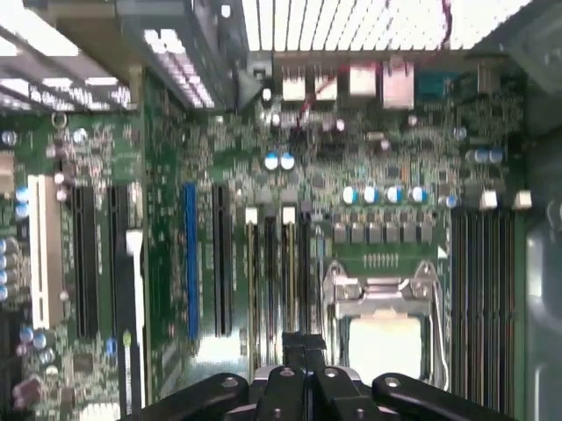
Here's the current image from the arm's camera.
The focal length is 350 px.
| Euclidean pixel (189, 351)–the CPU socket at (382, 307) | 4.6 inches |
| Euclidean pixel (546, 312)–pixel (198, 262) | 8.2 inches |
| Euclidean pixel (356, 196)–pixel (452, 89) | 3.4 inches |
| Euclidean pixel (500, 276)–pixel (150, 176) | 8.2 inches |
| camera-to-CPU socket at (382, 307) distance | 8.1 inches |
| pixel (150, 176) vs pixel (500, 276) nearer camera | Pixel (150, 176) |
